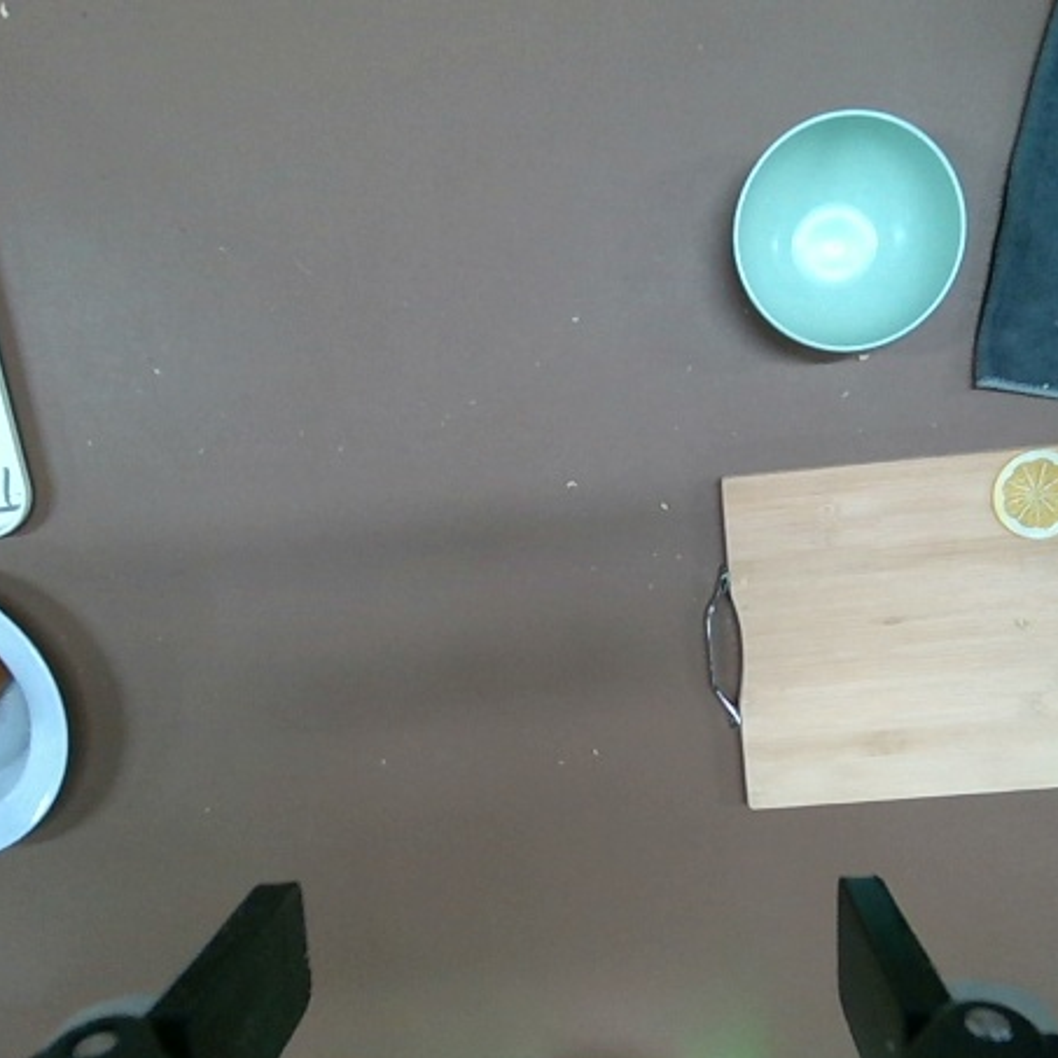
Would someone who claims the cutting board seen at [916, 636] lies right of the image centre be mistaken? -> No
Holding which one near the lens would let the robot see less of the scene, the lemon slice seen at [1040, 484] or the green bowl seen at [848, 227]? -> The green bowl
